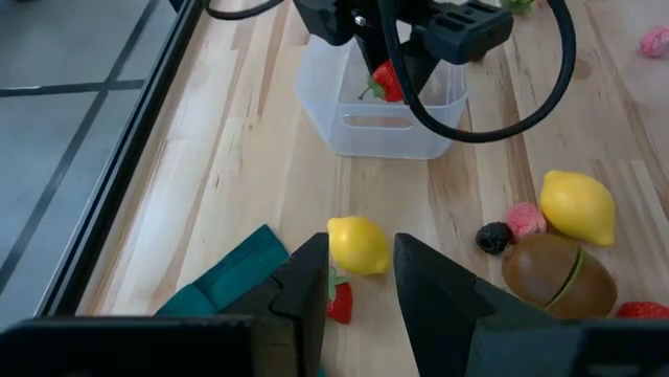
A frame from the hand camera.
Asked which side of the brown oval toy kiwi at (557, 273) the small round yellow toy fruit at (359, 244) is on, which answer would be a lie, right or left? right
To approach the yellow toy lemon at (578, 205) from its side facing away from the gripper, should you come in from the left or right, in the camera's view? right
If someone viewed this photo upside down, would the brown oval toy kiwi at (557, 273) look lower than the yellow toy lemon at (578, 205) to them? no
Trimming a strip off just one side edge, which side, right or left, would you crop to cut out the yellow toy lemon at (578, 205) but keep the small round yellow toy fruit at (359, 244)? right
